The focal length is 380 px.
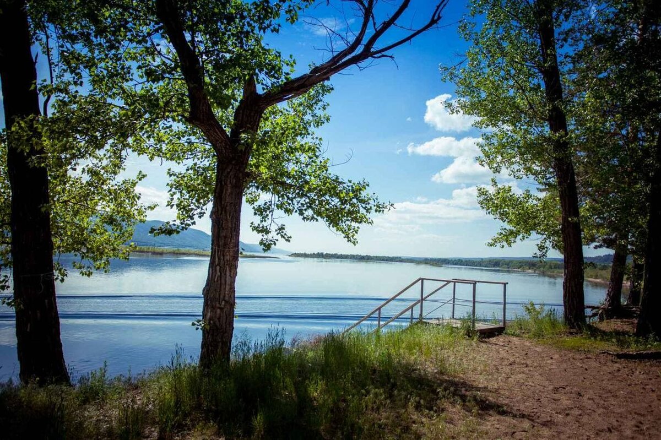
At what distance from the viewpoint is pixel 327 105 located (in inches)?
310

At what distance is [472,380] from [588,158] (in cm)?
805

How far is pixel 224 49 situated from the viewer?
16.4 ft

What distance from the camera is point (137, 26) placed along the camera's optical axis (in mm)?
5301

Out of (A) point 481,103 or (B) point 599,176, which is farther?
(A) point 481,103

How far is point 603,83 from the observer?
880 cm

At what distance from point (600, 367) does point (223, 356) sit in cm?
659

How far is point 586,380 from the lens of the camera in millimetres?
6055

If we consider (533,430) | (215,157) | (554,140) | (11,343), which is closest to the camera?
(533,430)

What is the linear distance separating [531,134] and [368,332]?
6917mm

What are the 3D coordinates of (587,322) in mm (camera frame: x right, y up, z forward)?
(7234, -2900, 10703)

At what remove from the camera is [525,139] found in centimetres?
1010

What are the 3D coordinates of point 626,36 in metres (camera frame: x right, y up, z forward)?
(6.64, 4.11, 8.52)

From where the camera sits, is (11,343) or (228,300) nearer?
(228,300)

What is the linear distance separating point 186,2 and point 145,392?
494cm

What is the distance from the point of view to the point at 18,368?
12062mm

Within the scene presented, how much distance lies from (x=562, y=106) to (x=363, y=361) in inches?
332

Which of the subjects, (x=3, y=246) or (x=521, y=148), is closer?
(x=3, y=246)

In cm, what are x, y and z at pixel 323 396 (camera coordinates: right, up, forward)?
(-9, -205, 441)

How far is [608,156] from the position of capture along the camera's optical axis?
8930 mm

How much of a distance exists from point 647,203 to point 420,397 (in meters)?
8.33

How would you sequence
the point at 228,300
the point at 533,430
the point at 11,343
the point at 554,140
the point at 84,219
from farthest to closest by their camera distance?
1. the point at 11,343
2. the point at 554,140
3. the point at 84,219
4. the point at 228,300
5. the point at 533,430

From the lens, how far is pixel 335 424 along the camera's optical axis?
3.98 meters
